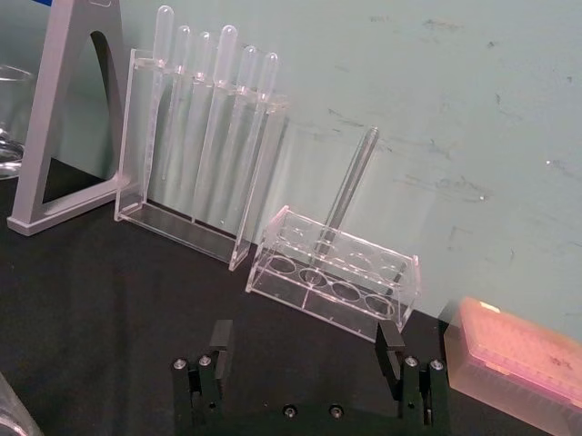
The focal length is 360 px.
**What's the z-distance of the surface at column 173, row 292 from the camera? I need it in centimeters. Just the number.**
33.5

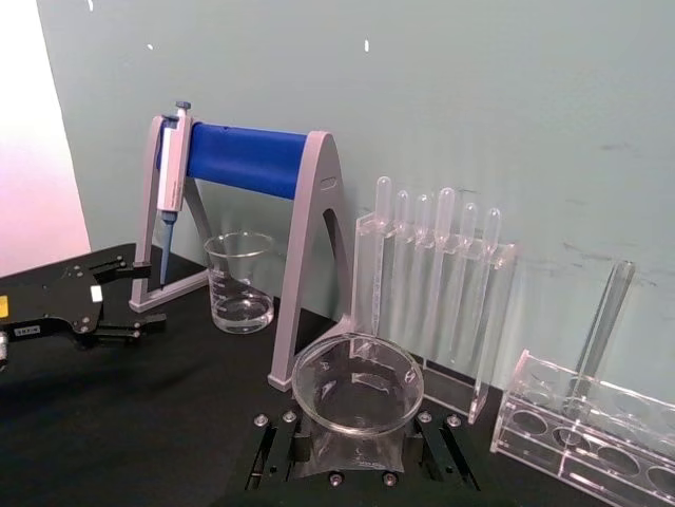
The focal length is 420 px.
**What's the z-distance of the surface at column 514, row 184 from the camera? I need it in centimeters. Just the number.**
40.0

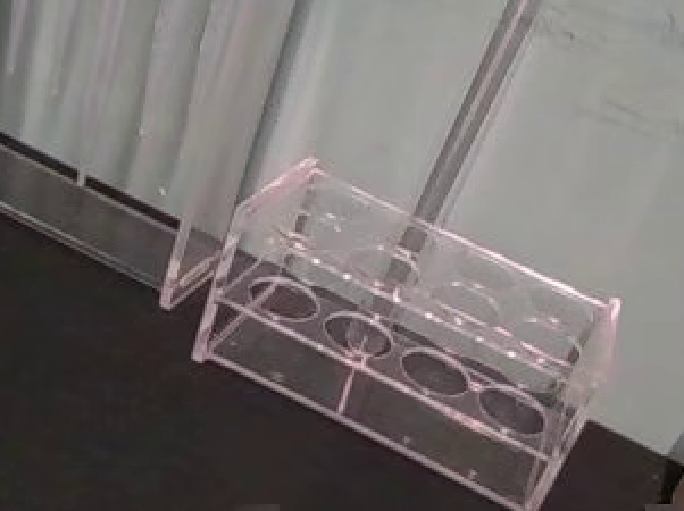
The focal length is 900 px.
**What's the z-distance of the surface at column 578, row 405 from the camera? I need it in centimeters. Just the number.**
34.8

